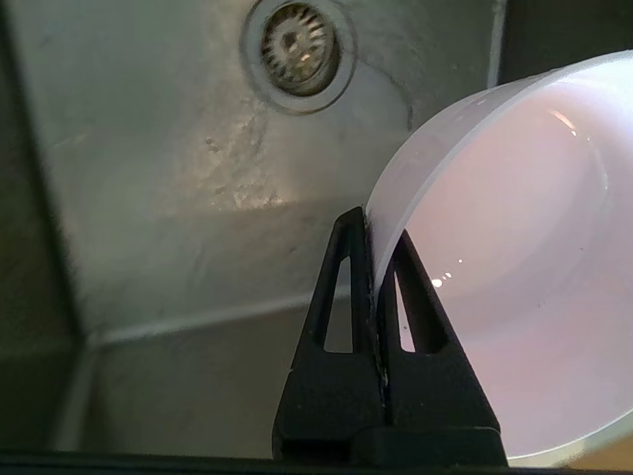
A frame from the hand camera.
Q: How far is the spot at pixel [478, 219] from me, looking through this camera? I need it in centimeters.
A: 17.0 centimeters, roughly.
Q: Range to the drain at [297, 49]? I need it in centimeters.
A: I'd estimate 42.1 centimeters.
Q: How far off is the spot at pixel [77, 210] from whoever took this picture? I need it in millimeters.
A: 384 millimeters.
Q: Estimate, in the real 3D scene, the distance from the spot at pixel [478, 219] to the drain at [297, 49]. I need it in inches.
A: roughly 12.5 inches
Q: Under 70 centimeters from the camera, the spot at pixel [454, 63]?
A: Yes
